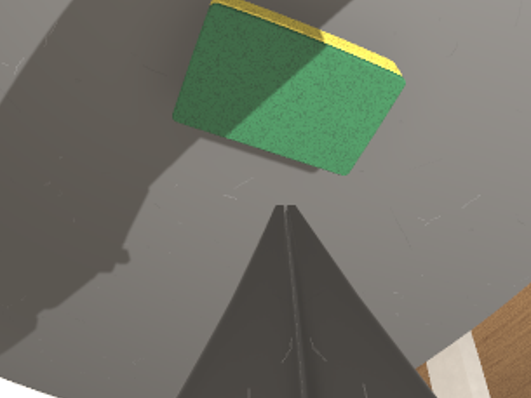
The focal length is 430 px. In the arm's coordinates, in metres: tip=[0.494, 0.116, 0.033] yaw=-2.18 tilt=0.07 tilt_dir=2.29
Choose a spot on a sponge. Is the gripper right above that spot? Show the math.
Sponge: pixel (284, 86)
Going straight down, the gripper lands at: (277, 88)
Gap right in the image: about 0.004 m
Gap up in the image: about 0.001 m
Image right, in the arm's axes = (cos(yaw), sin(yaw)) = (cos(-2.18), sin(-2.18)) = (-0.572, -0.820)
Image up, in the arm's axes = (-sin(yaw), cos(yaw)) = (0.820, -0.572)
Move = gap right * image right + gap up * image up = 0.004 * (-0.572, -0.820) + 0.001 * (0.820, -0.572) = (-0.001, -0.004) m
Target = tip + move = (0.494, 0.116) + (-0.001, -0.004) = (0.493, 0.112) m
Distance to move = sqrt((-0.001)^2 + (-0.004)^2) = 0.004 m
Lined up (within 0.02 m)? 0.004 < 0.02, so yes
